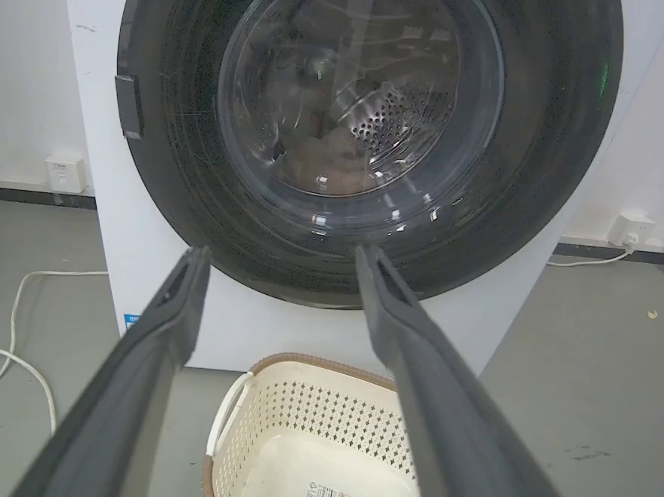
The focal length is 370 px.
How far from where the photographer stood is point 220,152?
41.9 centimetres

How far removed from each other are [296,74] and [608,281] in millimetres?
1150

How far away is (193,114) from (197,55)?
6.0 centimetres

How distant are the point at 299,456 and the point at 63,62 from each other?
1024 millimetres

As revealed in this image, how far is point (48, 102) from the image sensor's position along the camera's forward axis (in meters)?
0.868

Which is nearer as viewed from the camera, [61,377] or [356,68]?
[356,68]

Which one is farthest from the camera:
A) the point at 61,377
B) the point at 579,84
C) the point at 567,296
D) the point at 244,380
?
the point at 567,296

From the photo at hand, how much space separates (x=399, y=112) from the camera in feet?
1.498

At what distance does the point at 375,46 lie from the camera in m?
0.405

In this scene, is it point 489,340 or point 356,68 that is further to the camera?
point 489,340

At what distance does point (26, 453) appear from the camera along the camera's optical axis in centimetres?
48.2

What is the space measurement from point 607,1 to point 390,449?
583 millimetres

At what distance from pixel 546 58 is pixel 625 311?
0.947 m

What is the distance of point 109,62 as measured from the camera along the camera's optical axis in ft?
1.150

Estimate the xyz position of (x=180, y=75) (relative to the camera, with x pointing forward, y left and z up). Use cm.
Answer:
(35.4, 15.4, 17.8)

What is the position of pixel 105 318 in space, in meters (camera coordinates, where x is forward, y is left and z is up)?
(0.708, 0.461, -0.145)

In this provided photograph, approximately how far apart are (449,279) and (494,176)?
0.136 meters

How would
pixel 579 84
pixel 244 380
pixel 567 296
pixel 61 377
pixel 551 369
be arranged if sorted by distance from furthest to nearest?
pixel 567 296, pixel 551 369, pixel 61 377, pixel 244 380, pixel 579 84

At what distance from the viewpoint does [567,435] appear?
69.5 centimetres

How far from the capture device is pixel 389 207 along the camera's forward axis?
0.503 m

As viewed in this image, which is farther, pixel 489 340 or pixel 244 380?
pixel 489 340

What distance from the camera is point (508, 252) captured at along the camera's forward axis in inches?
18.30

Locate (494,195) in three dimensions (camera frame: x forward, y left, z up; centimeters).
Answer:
(43.2, -18.0, 5.9)
